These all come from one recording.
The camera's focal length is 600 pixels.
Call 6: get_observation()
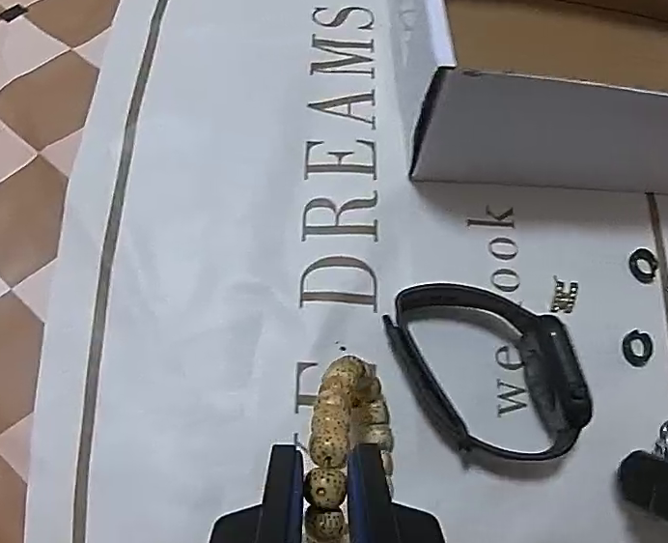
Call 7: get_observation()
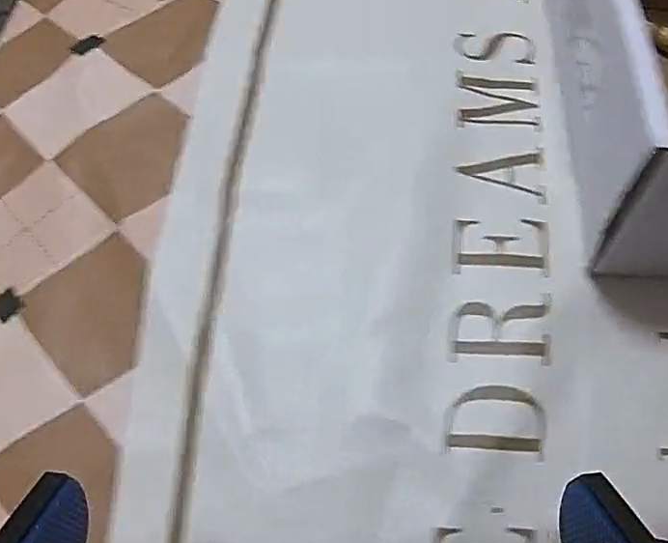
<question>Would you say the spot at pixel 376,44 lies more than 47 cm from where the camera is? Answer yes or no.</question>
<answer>no</answer>
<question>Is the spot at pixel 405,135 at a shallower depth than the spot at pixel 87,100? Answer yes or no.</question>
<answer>yes</answer>
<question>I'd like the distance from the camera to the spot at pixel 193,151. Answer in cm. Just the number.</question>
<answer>20.5</answer>
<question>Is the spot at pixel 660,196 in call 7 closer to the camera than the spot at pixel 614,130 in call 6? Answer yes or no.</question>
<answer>yes</answer>
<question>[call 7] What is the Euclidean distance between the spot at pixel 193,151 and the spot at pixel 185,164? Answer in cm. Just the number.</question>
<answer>0.6</answer>
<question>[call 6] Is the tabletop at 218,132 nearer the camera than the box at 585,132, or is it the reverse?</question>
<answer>box</answer>
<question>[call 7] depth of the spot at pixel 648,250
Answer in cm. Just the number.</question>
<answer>14.4</answer>
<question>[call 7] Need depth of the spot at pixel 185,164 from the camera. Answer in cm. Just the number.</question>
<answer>20.3</answer>
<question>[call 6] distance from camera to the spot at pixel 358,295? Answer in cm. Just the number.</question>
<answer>21.4</answer>
